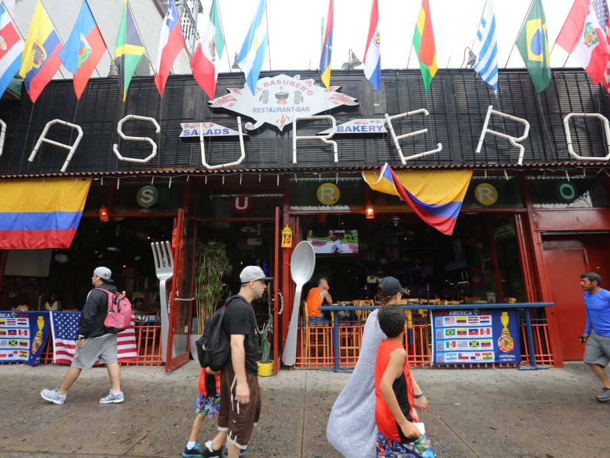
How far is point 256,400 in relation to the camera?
109 inches

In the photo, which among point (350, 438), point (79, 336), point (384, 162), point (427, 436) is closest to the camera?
point (350, 438)

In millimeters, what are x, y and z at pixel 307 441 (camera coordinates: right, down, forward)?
(30, 2323, 3567)

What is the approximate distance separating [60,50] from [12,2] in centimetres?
274

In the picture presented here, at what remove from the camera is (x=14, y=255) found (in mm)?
9076

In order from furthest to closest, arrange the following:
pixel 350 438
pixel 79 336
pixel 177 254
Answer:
pixel 177 254 → pixel 79 336 → pixel 350 438

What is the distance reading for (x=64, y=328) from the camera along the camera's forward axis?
6.57 m

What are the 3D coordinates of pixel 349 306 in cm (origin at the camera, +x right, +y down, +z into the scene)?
(85, 145, 613)

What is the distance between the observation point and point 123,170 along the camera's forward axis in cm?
804

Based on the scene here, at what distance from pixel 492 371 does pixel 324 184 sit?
496 centimetres

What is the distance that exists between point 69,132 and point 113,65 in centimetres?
252

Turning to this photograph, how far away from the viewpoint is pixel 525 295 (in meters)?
6.95

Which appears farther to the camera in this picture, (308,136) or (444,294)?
(444,294)

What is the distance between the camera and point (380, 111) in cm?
828

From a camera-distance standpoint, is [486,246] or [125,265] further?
[125,265]

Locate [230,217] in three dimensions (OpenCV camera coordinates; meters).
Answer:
(-1.73, -0.26, 7.58)

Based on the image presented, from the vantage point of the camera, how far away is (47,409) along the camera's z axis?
4.36 m

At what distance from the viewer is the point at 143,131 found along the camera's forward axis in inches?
331

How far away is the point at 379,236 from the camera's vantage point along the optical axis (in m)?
11.5

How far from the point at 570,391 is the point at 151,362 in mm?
7450

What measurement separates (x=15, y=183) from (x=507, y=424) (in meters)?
9.45

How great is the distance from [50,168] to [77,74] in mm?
2457

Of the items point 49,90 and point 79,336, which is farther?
point 49,90
